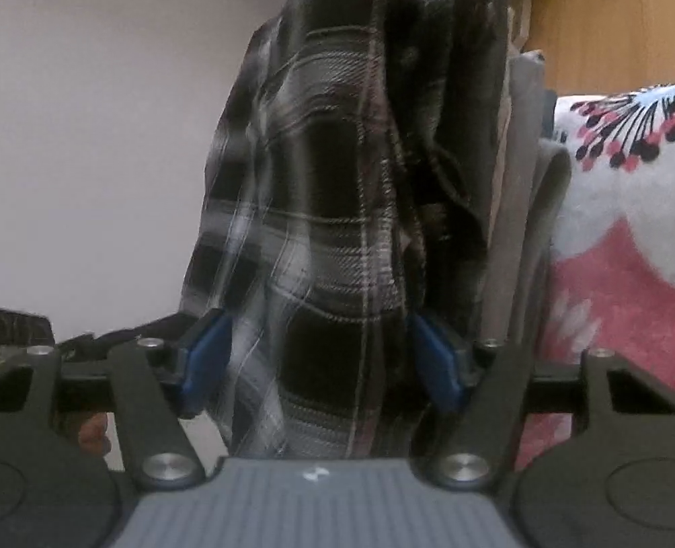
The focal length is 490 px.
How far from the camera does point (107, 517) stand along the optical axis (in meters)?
0.047

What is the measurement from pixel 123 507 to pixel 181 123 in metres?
1.107

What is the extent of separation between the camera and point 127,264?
1.029 m

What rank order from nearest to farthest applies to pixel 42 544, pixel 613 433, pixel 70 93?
pixel 42 544, pixel 613 433, pixel 70 93

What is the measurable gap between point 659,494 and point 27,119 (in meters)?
1.164

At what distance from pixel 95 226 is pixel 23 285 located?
0.217m

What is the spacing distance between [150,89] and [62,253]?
0.416 meters

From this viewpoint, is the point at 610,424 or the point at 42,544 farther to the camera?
the point at 610,424

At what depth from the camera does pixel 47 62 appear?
2.937 ft

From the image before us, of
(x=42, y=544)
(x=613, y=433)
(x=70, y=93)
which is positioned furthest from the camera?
(x=70, y=93)

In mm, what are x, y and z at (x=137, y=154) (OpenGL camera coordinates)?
(-439, 257, -1013)

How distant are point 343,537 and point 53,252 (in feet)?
3.612

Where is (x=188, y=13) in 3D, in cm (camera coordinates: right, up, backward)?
(-34.4, 60.2, -101.0)

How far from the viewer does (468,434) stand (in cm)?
6.7

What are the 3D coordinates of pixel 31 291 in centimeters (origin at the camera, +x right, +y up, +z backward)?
(-66.4, -5.5, -94.7)

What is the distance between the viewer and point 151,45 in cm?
98.9

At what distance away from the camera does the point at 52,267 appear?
3.157ft

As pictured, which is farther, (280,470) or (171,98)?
(171,98)

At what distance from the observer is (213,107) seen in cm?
107.2

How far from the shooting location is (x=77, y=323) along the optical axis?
994 mm

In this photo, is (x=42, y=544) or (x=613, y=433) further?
(x=613, y=433)

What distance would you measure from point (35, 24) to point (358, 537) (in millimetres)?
1207

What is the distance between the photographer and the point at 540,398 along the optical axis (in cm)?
8.3
